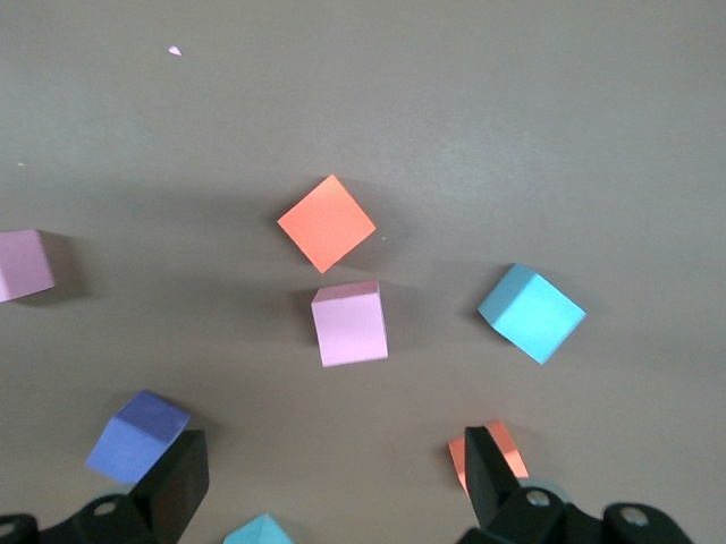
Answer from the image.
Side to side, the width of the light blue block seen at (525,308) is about 7.7 cm.
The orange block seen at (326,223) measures 6.0 cm across.
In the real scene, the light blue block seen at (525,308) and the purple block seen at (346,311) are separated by 15.6 cm, point to point.
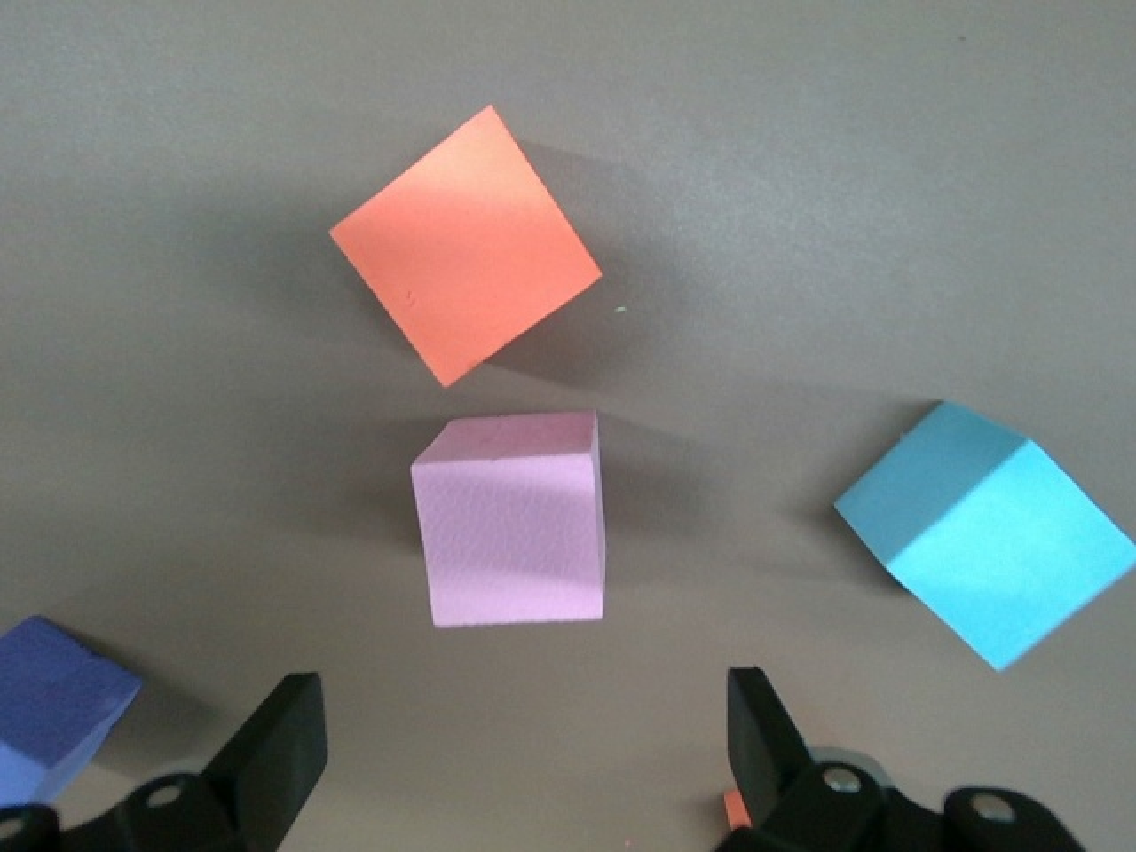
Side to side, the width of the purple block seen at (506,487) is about 6.0 cm.
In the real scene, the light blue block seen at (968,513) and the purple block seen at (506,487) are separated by 14.9 cm, point to point.
